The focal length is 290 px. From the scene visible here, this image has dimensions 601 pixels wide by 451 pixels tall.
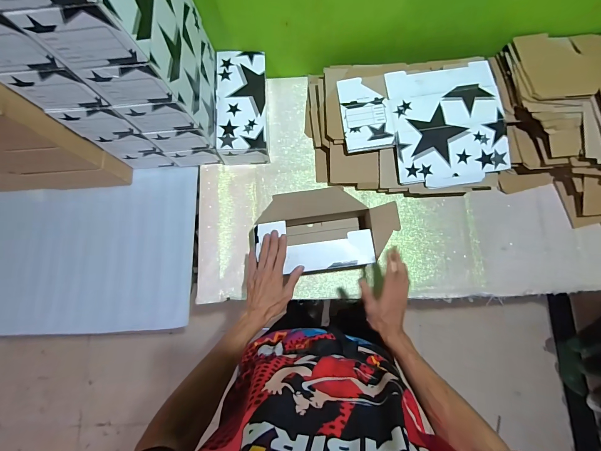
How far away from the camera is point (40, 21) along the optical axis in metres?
0.347

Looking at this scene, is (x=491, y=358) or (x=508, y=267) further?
(x=491, y=358)

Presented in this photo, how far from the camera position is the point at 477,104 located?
0.699 meters

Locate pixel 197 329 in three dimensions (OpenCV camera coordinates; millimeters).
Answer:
(-530, 537, 1487)

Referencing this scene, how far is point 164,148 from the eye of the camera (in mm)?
679

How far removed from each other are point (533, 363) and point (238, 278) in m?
1.552

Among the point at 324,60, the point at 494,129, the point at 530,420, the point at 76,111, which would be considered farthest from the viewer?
the point at 530,420

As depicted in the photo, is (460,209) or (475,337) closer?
(460,209)

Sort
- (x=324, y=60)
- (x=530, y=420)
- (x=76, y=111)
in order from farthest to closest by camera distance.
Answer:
(x=530, y=420), (x=324, y=60), (x=76, y=111)

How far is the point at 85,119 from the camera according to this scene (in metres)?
0.551

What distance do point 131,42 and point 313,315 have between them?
127.7cm

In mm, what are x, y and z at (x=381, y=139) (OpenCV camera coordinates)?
(197, -209, 700)

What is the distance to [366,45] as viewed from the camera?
0.737 m

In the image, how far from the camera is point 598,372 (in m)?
1.138

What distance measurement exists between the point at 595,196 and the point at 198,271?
38.92 inches

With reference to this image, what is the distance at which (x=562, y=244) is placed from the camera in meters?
0.722

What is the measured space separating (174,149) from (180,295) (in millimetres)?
362

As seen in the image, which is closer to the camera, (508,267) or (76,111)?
(76,111)

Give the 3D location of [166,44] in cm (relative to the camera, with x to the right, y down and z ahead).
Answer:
(-21.5, -28.9, 46.3)

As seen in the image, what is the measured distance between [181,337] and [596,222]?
165.9 centimetres

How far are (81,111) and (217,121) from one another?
0.891ft

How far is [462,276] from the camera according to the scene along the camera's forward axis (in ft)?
2.380

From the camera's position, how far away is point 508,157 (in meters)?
0.699
